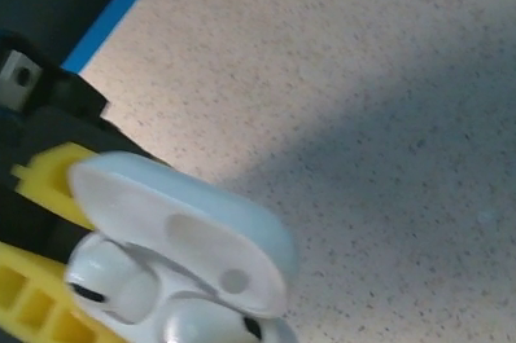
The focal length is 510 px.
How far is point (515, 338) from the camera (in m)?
0.260
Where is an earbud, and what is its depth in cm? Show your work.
Pixel: (105, 276)
Opposite edges: (74, 254), (146, 313)
Apparent size = √((146 − 74)² + (313 − 254)²) = 93 px
Physical size ≈ 2.2 cm
Distance = focal length × physical size ÷ apparent size = 510 × 2.2 ÷ 93 = 12.1 cm
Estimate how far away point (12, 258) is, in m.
0.136
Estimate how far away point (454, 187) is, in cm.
30.3
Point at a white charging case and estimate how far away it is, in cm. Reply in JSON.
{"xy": [211, 246], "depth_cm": 10.1}
